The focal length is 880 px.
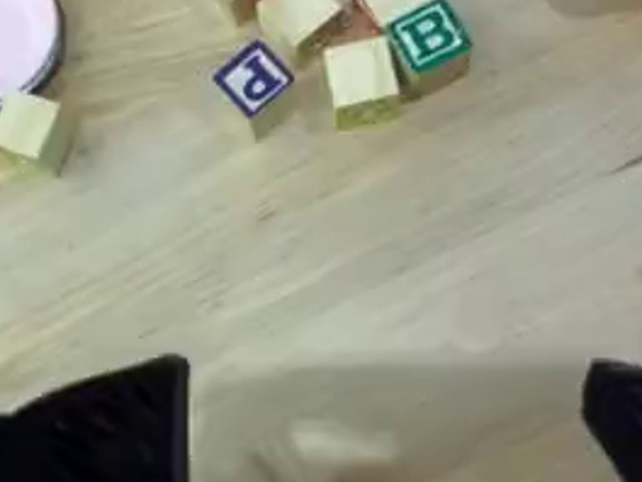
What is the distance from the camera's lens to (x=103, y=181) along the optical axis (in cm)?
45.3

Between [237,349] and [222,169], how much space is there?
0.304ft

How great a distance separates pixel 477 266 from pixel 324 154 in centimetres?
9.2

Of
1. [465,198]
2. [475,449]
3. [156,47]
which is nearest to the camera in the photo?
[475,449]

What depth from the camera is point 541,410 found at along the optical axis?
0.414m

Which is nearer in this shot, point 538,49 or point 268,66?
point 268,66

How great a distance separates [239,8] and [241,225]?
0.109m

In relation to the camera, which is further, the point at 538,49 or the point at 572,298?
the point at 538,49

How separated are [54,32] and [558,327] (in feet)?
0.950

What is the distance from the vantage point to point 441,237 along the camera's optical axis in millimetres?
437

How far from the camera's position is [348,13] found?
1.480 feet

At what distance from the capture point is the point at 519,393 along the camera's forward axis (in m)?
0.416

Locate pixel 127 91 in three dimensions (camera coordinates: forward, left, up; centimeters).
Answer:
(46.6, 10.2, 7.9)

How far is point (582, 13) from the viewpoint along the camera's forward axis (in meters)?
0.463

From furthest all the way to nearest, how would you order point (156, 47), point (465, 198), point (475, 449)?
point (156, 47) > point (465, 198) > point (475, 449)

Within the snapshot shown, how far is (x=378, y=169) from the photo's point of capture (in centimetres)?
44.8

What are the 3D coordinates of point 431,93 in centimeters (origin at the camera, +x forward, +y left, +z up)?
(45.6, -5.3, 7.1)

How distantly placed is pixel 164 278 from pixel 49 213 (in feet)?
0.237

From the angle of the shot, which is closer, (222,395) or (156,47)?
(222,395)

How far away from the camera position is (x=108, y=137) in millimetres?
460

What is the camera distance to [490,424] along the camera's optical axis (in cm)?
41.3

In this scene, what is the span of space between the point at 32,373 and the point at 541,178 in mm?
264

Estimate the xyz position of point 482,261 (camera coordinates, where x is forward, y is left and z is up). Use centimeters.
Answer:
(43.3, -7.4, -1.0)
